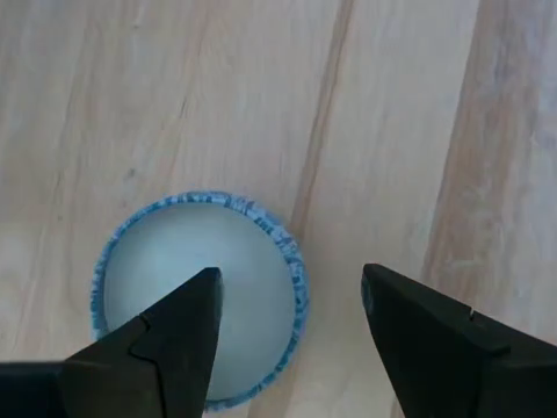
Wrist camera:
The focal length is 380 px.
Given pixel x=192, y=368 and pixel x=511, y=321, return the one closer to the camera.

Pixel x=192, y=368.

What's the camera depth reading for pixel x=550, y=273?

About 5 in.

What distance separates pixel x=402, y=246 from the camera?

About 5 in.

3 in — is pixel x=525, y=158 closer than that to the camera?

No.

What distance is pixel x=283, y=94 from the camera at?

About 5 in.

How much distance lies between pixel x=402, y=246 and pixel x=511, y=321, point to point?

About 2 in.

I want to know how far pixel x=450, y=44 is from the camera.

About 5 in.

